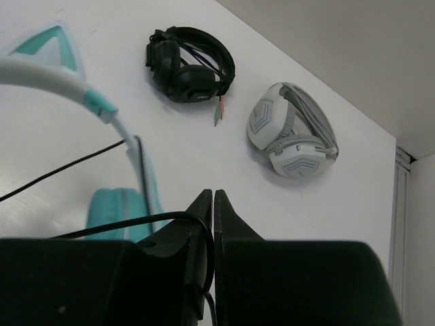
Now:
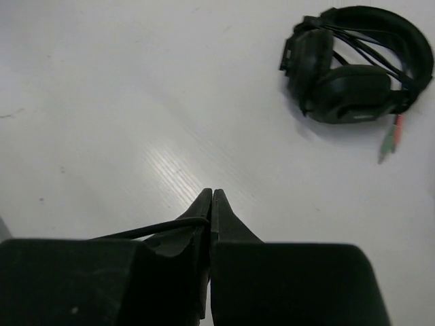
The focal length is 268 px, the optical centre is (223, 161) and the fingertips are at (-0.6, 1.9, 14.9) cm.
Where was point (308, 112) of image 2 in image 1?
[170, 95]
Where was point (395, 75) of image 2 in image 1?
[216, 72]
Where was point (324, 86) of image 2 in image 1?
[178, 77]
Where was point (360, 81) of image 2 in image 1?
[198, 74]
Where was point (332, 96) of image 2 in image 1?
[183, 84]
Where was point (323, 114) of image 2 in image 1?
[180, 95]
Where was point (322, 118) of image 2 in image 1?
[179, 98]
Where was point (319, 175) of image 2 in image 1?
[182, 136]
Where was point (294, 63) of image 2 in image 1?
[156, 62]
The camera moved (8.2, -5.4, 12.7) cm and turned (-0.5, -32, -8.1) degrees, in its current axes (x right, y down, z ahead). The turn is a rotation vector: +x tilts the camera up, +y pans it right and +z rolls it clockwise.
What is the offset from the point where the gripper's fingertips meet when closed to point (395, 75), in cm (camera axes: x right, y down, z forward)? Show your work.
Same point in image 1: (216, 72)
Lens distortion: small, but the shift is too small to rely on once the turn is undone
Depth by eye ≈ 29.3 cm
Right of the camera ≈ 19.1 cm
Down from the camera ≈ -9.5 cm
From the fingertips = (right, down, depth) - fingertips = (19.1, -9.5, 29.3) - (-0.6, 1.9, 14.9) = (19.7, -11.4, 14.4) cm
Between the fingers? no
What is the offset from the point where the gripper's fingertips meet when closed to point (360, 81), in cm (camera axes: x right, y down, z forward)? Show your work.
Same point in image 1: (198, 74)
Lens distortion: small, but the shift is too small to rely on once the turn is undone
Depth by eye ≈ 26.6 cm
Right of the camera ≈ 13.8 cm
Down from the camera ≈ -8.0 cm
From the fingertips = (right, down, depth) - fingertips = (13.8, -8.0, 26.6) - (-0.6, 1.9, 14.9) = (14.4, -9.9, 11.7) cm
Between the fingers? no
